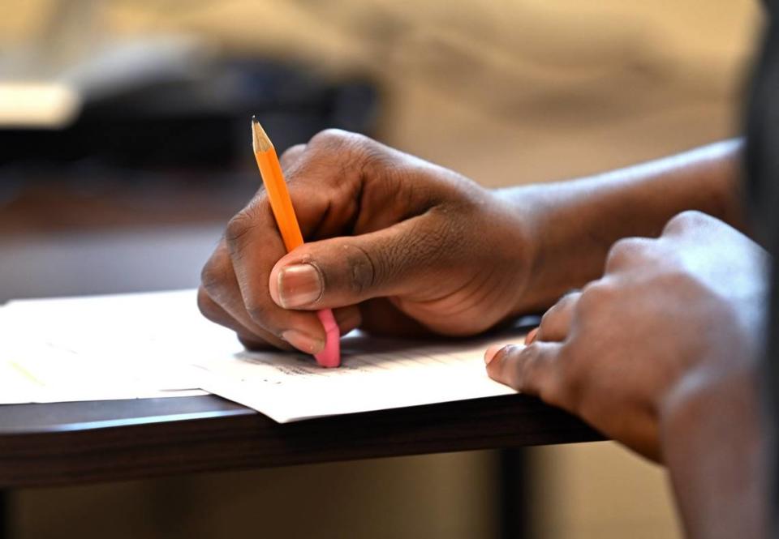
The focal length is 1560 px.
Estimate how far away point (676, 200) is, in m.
0.734
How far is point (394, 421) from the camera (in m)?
0.553
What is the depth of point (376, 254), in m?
0.613
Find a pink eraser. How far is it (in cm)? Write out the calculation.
Pixel: (331, 340)
Edges: (328, 309), (330, 366)
Apparent size = √((330 - 328)² + (366 - 309)²) = 57 px
Real size ≈ 2.3 cm
Depth = focal length × real size / apparent size = 1560 × 2.3 / 57 = 62.9 cm
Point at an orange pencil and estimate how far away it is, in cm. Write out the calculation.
Pixel: (290, 229)
Edges: (254, 117), (337, 365)
Apparent size = √((337 - 254)² + (365 - 117)²) = 262 px
Real size ≈ 10.2 cm
Depth = focal length × real size / apparent size = 1560 × 10.2 / 262 = 60.7 cm
